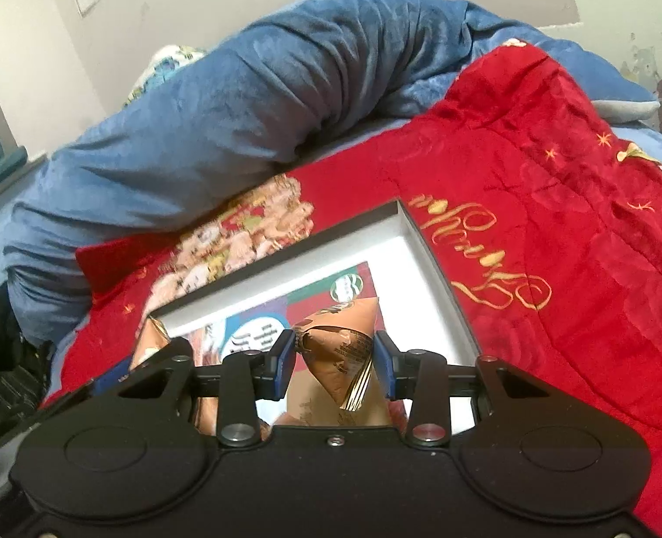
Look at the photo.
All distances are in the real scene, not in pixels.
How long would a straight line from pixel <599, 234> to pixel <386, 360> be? 22.4 centimeters
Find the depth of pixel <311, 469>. 4.8 centimeters
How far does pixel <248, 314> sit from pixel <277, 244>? 11.6 centimeters
